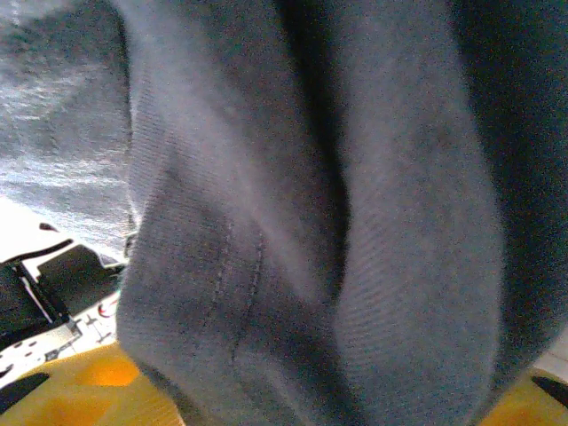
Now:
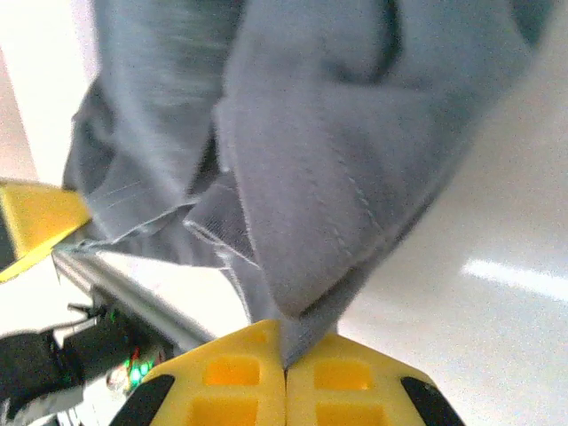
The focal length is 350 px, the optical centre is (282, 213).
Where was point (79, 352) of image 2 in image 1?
[56, 287]
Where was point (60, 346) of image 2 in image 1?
[34, 279]
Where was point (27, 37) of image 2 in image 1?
out of view
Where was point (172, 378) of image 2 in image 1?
on the gripper
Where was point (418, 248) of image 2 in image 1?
out of view
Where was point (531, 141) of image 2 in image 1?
out of view
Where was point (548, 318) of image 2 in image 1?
out of view
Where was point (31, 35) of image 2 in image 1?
out of view
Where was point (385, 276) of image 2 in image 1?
out of view
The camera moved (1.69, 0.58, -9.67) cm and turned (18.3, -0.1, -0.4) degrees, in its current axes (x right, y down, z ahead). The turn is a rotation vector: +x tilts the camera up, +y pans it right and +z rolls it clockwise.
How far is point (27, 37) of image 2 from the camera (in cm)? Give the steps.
In image 1: out of view, so can't triangulate
Depth ≈ 38.9 cm
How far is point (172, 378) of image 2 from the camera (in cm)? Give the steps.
In image 1: it moves with the camera, so can't triangulate
Depth ≈ 6.3 cm
